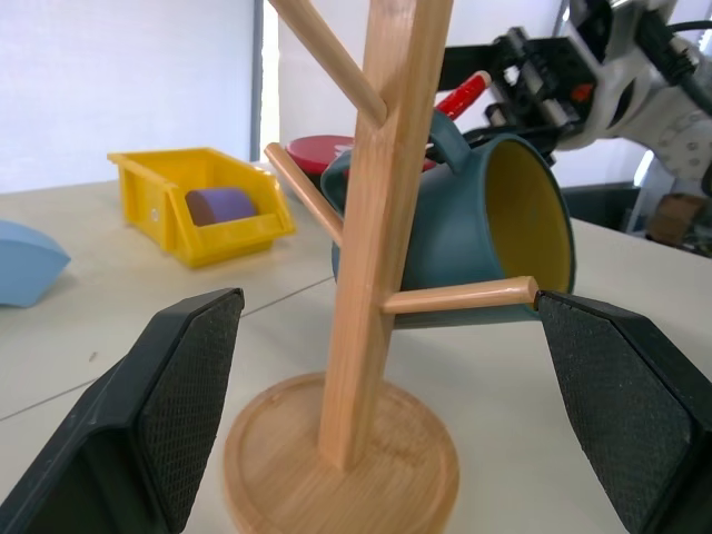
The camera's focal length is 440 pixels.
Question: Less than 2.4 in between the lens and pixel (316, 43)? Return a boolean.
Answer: false

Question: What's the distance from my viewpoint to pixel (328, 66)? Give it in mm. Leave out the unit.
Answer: 140

